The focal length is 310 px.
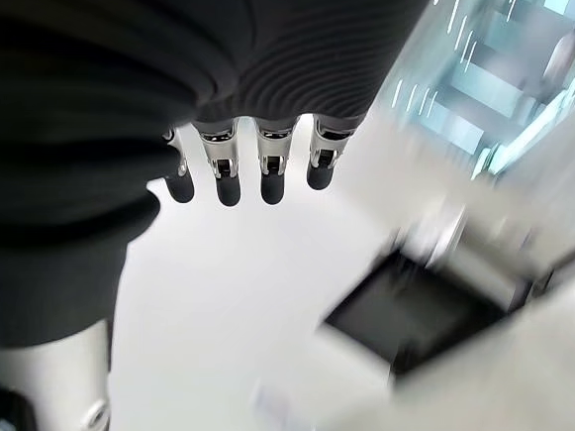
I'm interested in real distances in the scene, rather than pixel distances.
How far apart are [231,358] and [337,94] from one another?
3.407ft

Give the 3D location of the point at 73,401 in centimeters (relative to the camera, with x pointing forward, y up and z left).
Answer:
(6.2, -4.0, 4.5)

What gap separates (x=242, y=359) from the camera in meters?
0.991

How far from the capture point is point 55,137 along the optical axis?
0.148ft

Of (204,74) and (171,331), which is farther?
(171,331)

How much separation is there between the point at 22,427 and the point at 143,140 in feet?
0.208

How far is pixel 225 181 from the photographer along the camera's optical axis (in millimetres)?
174

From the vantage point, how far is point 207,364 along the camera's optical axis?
0.941 metres

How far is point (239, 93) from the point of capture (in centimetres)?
7.4

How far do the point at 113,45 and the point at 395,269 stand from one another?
3.424 feet

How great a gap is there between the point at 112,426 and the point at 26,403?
3.335 feet

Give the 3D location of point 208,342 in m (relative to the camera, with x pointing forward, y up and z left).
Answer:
(0.960, -0.402, 0.251)

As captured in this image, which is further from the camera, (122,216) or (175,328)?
(175,328)

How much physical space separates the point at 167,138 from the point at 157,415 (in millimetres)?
1038

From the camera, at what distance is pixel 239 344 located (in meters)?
0.997

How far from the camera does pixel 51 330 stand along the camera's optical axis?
54 mm

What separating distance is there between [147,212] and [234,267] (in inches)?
40.32

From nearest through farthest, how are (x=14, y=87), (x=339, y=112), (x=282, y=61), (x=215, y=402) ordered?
1. (x=14, y=87)
2. (x=282, y=61)
3. (x=339, y=112)
4. (x=215, y=402)

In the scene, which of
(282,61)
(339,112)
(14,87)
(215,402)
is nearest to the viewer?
(14,87)

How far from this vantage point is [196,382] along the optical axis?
91.5 cm

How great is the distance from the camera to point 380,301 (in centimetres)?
104.9

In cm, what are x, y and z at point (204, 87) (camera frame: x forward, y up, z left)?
(6.1, 2.5, 1.6)

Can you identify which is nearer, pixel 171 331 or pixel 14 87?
pixel 14 87
